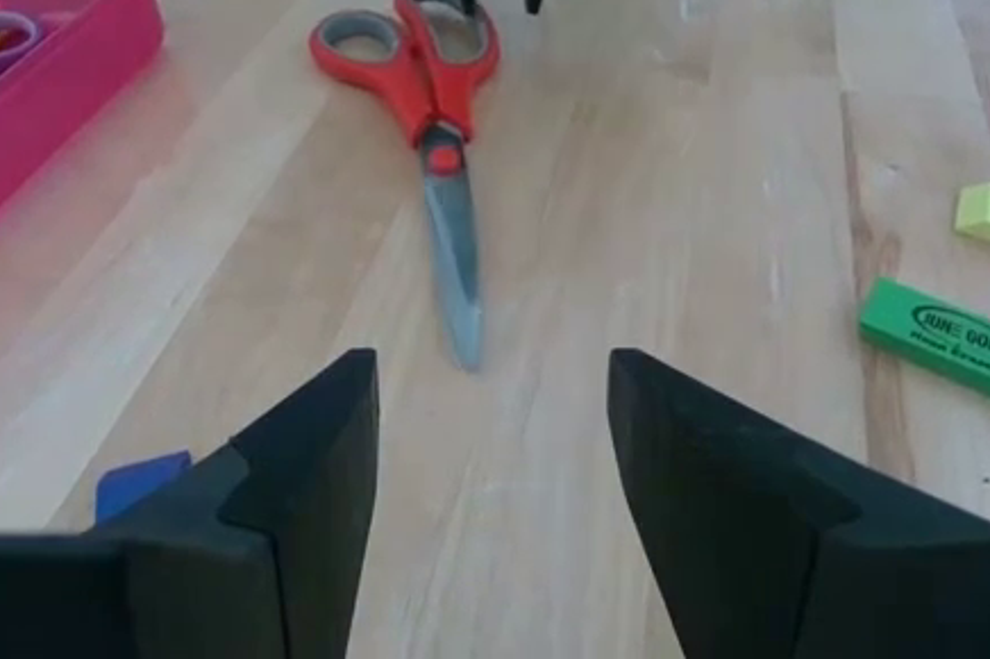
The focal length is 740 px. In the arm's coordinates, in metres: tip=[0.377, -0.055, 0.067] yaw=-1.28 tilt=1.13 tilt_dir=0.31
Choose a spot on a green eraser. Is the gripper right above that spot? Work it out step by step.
Green eraser: pixel (966, 348)
Going straight down, the gripper lands at: (487, 577)
Offset right in the picture ≈ 0.125 m
Offset up in the picture ≈ 0.051 m
Picture right, in the arm's axes = (cos(yaw), sin(yaw)) = (cos(-1.28), sin(-1.28)) = (0.287, -0.958)
Picture up, in the arm's axes = (-sin(yaw), cos(yaw)) = (0.958, 0.287)
Move = offset right × picture right + offset up × picture up = 0.125 × (0.287, -0.958) + 0.051 × (0.958, 0.287) = (0.085, -0.105) m
Goal = tip + move = (0.377, -0.055) + (0.085, -0.105) = (0.462, -0.160) m
Length of the move = √(0.085² + (-0.105)²) = 0.135 m
Lined up (within 0.02 m)? 0.135 ≥ 0.02, so no
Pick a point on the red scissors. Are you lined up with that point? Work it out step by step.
Red scissors: pixel (421, 78)
Going straight down, the gripper lands at: (487, 577)
Offset right in the picture ≈ -0.016 m
Offset up in the picture ≈ 0.182 m
Picture right, in the arm's axes = (cos(yaw), sin(yaw)) = (cos(-1.28), sin(-1.28)) = (0.287, -0.958)
Picture up, in the arm's axes = (-sin(yaw), cos(yaw)) = (0.958, 0.287)
Move = offset right × picture right + offset up × picture up = -0.016 × (0.287, -0.958) + 0.182 × (0.958, 0.287) = (0.170, 0.068) m
Goal = tip + move = (0.377, -0.055) + (0.170, 0.068) = (0.547, 0.013) m
Length of the move = √(0.170² + 0.068²) = 0.183 m
Lined up (within 0.02 m)? 0.183 ≥ 0.02, so no
